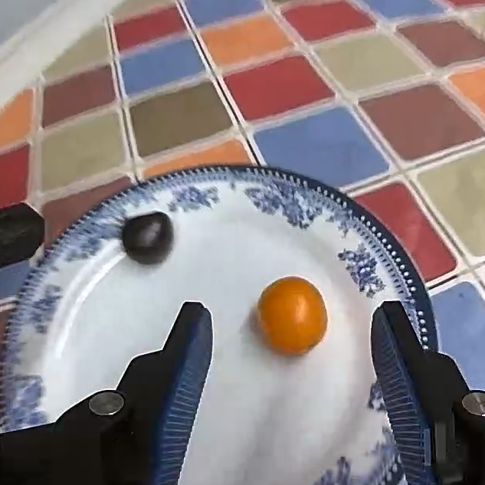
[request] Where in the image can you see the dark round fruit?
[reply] (149, 235)
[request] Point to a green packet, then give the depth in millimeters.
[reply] I can't spot any green packet.
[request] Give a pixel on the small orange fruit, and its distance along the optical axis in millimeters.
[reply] (293, 316), 195 millimetres
